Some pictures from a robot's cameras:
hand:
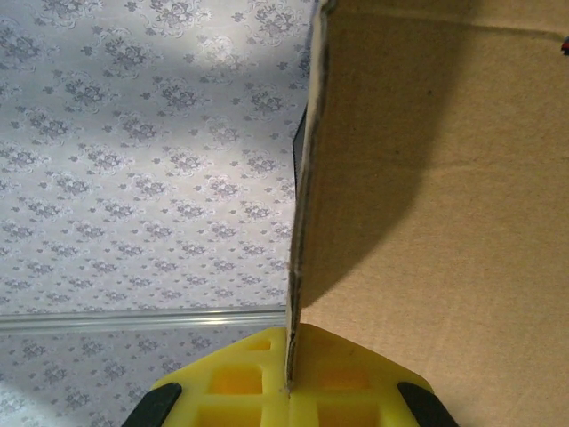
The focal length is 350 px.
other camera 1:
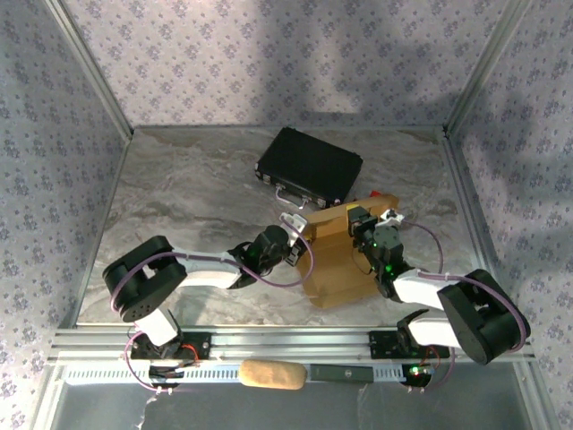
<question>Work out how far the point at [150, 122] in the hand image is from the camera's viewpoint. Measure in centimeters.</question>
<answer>53.2</answer>
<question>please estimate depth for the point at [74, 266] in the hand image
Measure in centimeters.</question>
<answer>74.6</answer>
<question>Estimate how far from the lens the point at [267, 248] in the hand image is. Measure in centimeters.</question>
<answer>77.3</answer>
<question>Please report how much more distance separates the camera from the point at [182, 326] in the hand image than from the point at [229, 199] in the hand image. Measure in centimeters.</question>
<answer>24.7</answer>
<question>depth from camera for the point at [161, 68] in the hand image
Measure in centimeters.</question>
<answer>47.8</answer>
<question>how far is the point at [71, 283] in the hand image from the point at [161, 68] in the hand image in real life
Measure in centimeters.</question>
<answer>57.0</answer>
